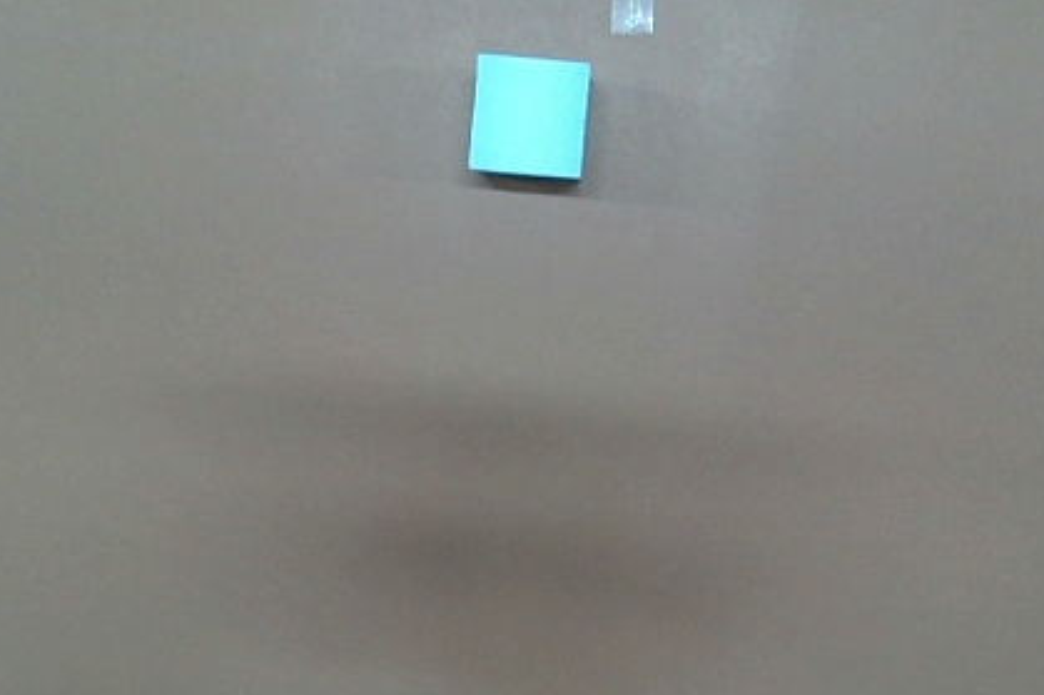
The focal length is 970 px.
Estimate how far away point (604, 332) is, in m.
0.582
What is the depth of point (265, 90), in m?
0.556
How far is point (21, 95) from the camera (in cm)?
55.9
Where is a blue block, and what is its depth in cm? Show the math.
Position in the image: (529, 108)
Opposite edges: (524, 176), (534, 57)
Span in pixels = sqrt((534 - 524)**2 + (176 - 57)**2) = 119 px
True span ~ 6.2 cm
Distance = focal length * true span / span in pixels = 970 * 6.2 / 119 = 50.5 cm
